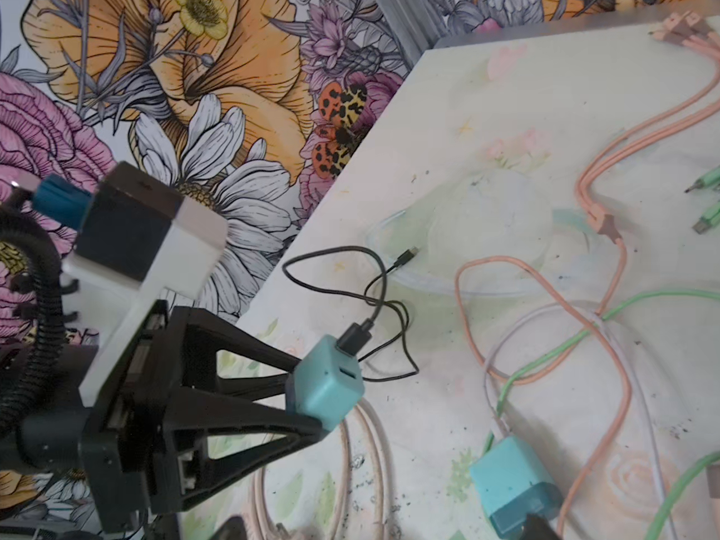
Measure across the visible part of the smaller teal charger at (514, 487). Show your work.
Real span: about 4.5 cm
Edge pixels: (482, 509), (544, 467)
Span in the image = sqrt((544 - 482)^2 + (509 - 467)^2) = 75 px
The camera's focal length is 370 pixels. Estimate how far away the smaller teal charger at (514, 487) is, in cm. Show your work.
Distance = focal length * real span / span in the image = 370 * 4.5 / 75 = 22.2 cm
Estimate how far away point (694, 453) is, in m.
0.202
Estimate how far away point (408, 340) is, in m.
0.363
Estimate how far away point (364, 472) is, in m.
0.333
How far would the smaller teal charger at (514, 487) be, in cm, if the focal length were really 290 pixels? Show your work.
Distance = focal length * real span / span in the image = 290 * 4.5 / 75 = 17.4 cm
